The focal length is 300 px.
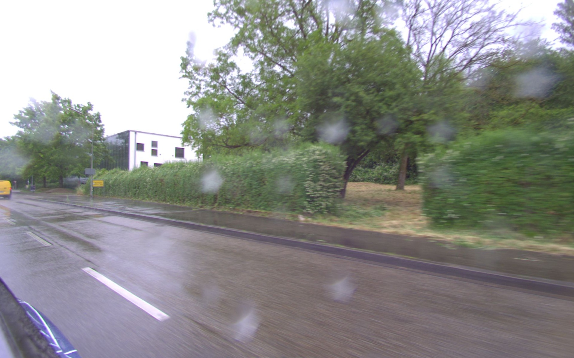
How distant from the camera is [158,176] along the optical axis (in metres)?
20.3

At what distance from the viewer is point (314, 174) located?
1007 centimetres

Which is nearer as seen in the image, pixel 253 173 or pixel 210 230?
pixel 253 173

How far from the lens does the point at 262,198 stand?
11.9 meters

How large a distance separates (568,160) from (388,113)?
7433 millimetres

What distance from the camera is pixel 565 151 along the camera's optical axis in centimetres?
618

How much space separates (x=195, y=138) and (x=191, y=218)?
5.77 meters

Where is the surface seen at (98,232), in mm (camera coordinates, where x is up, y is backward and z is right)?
(-1727, -9698, -5995)

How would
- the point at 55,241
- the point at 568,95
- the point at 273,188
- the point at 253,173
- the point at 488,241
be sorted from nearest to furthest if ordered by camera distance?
the point at 488,241
the point at 55,241
the point at 273,188
the point at 253,173
the point at 568,95

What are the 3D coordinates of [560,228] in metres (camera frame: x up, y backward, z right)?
(-1.02, -6.11, 5.70)

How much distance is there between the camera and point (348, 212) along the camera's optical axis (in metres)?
11.4

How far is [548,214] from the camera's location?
245 inches

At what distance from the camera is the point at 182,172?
58.0 ft

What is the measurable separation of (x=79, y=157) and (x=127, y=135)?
304 inches

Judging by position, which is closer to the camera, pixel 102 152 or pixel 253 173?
pixel 253 173

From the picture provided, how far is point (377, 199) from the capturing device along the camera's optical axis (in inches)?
793

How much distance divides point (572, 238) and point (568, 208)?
1.98 ft

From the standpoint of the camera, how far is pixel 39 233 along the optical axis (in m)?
9.78

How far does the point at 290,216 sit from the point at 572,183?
285 inches

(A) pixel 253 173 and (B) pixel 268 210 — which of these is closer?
(B) pixel 268 210

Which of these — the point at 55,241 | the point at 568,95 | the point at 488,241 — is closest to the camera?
the point at 488,241

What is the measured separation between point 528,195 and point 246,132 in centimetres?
1542

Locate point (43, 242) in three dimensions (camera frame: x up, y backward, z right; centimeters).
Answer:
(-170, -812, -650)
